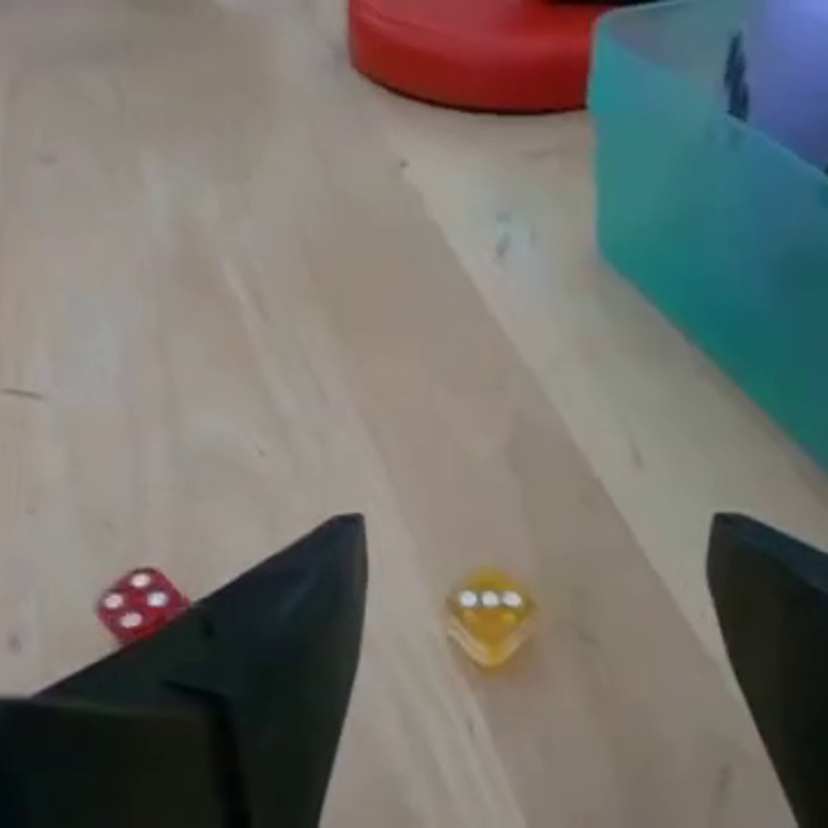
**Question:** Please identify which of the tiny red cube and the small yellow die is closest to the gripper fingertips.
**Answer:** small yellow die

